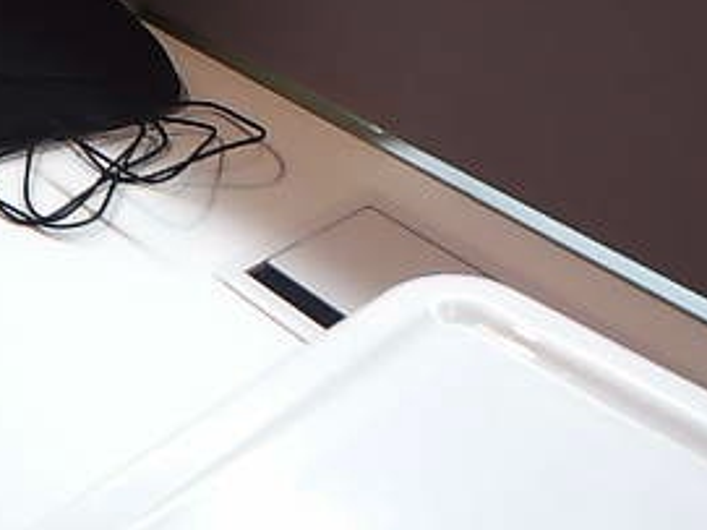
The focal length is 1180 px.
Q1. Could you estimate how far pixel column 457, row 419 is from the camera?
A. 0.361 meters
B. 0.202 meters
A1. B

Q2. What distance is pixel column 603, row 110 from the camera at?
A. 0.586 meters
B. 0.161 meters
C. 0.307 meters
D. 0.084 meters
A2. A

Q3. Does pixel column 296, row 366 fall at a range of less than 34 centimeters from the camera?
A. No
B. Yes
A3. B

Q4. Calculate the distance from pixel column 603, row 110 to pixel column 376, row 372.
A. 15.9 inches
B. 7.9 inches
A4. A

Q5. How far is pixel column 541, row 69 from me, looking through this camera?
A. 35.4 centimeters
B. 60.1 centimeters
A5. B

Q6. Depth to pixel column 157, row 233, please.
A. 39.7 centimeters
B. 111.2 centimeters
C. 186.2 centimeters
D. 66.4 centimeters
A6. D

